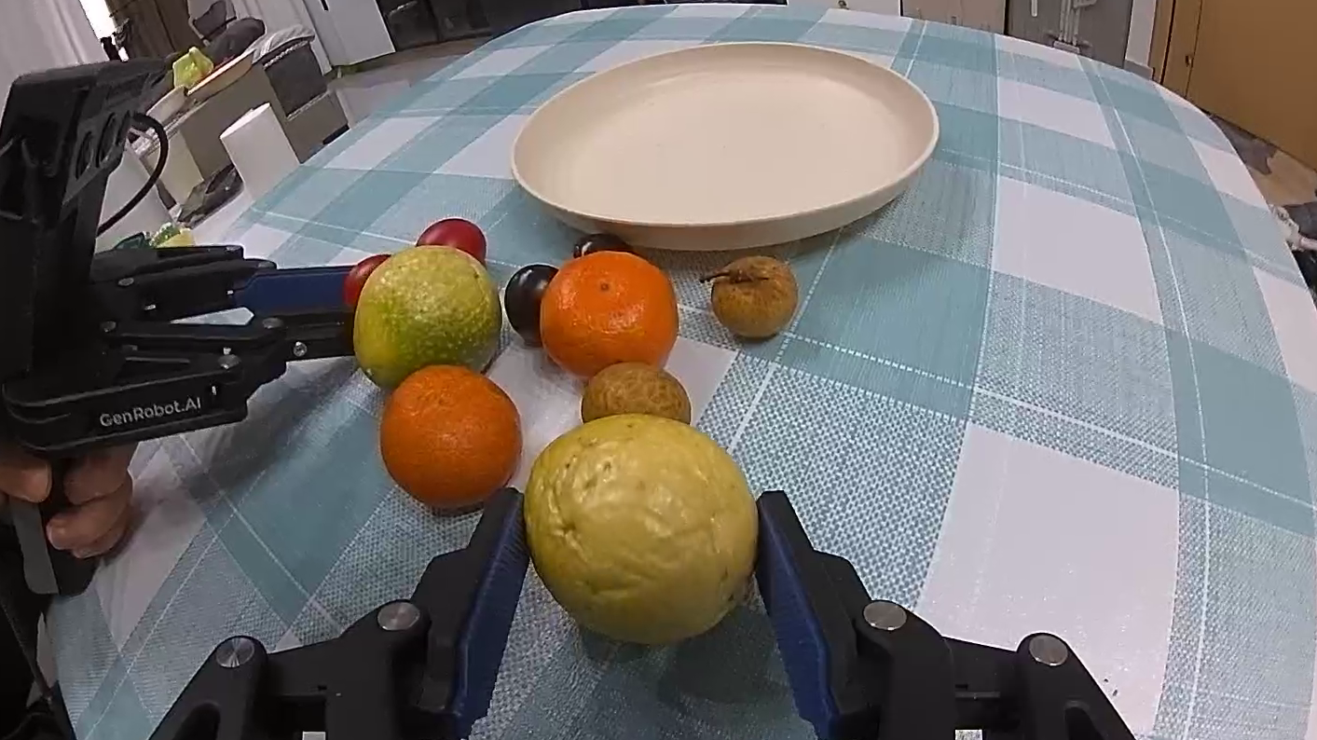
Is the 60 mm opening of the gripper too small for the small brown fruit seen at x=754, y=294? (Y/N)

N.

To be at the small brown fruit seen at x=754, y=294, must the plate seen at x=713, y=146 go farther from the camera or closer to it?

Closer.

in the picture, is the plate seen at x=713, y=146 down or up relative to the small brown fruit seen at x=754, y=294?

Up.

